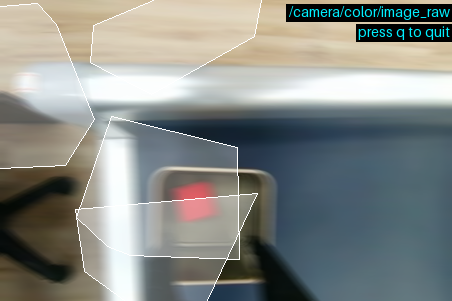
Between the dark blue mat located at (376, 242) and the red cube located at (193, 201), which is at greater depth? dark blue mat
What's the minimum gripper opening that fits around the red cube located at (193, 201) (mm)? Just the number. 34
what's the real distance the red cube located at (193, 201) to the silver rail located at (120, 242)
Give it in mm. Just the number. 80
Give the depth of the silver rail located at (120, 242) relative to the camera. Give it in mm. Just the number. 224
